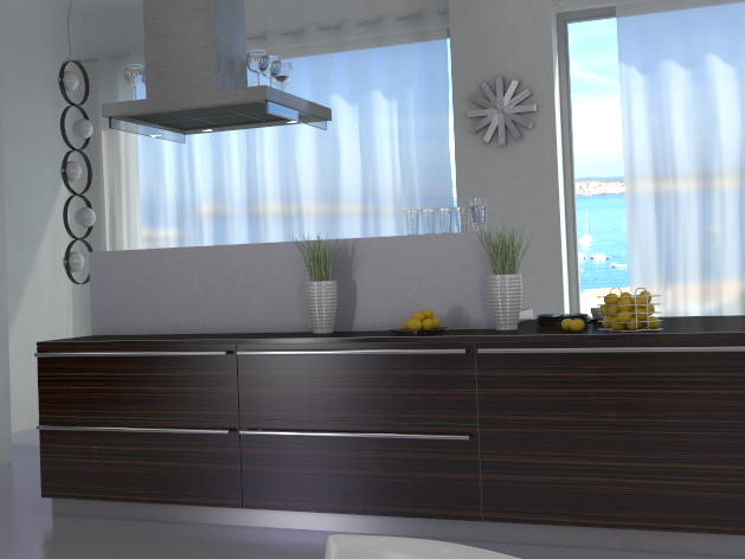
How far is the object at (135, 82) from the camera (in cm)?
579.5
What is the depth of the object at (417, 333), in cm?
469.9
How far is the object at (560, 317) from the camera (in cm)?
489.6
